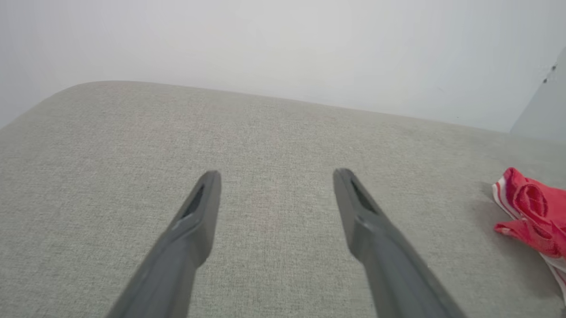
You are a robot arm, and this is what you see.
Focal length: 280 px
For pixel <384, 297> and pixel <17, 294>, which is farther from the camera? Tell me briefly.
=> Pixel <17, 294> is further.
For my depth test, please say which of pixel <350, 182> and pixel <105, 95> is the farther object. Tell me briefly.
=> Pixel <105, 95> is further away.
From this vantage point, how far off is pixel <478, 308>, in millimetres? No need to be exact. Tell me briefly.
=> Pixel <478, 308> sits about 236mm away.
how far away is pixel <467, 173> from the camera in this shot
Give it in millimetres. No need to be exact. Tell me briefly.
=> Maybe 375mm.
